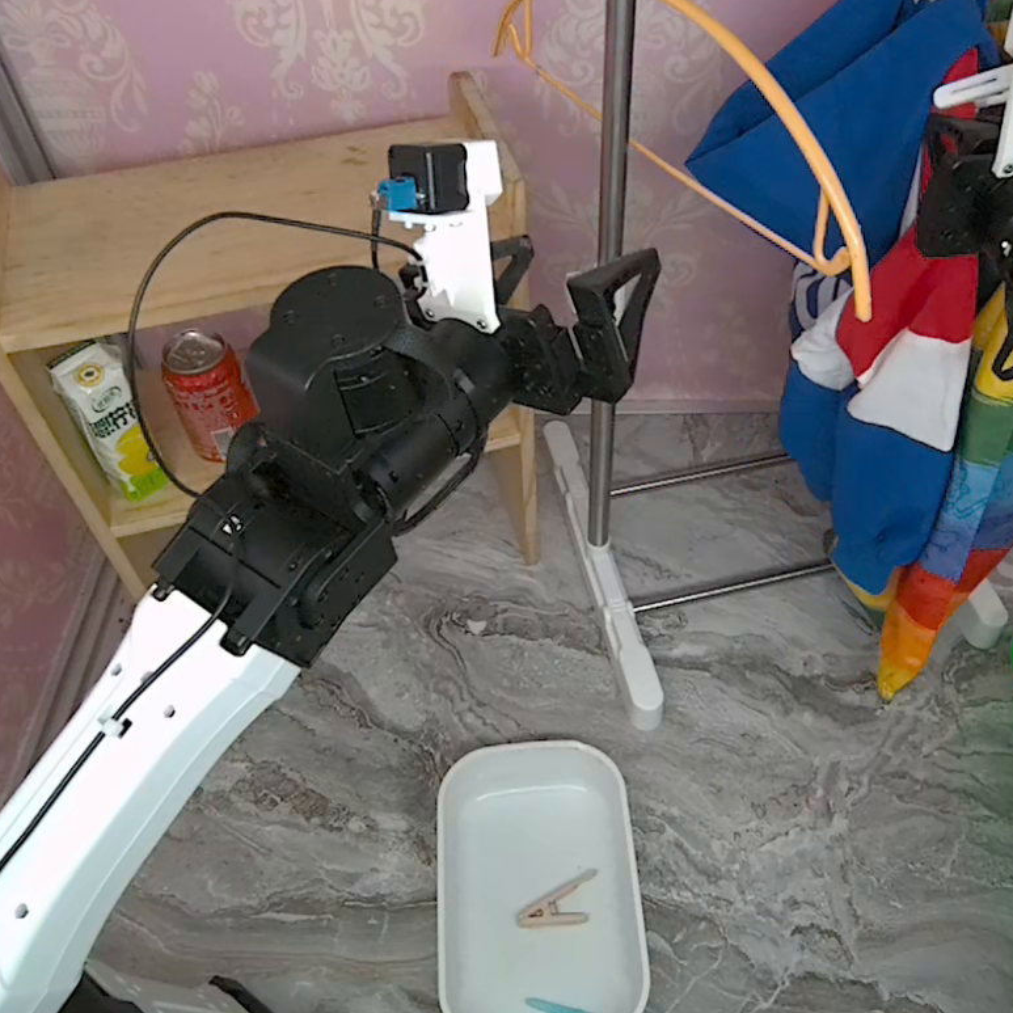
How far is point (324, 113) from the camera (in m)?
0.96
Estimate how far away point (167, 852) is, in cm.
88.8
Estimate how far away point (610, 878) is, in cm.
86.2
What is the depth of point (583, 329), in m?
0.49
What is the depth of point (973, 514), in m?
0.74
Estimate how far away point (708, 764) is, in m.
0.93
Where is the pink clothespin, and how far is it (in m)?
(544, 912), 0.838 m
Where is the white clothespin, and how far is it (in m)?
(475, 903), 0.852 m
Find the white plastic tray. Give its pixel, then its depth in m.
(543, 891), 0.852 m
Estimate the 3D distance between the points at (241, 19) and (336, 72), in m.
0.09
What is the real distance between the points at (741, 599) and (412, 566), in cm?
36.2
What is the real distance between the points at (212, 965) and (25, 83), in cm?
83.4
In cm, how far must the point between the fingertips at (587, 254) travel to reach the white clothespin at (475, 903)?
57.9
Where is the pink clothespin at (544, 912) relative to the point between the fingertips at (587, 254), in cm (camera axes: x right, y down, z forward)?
-3.1, 49.9, 26.8
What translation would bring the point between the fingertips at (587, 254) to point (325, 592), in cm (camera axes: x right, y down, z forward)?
-12.0, 18.5, -13.8
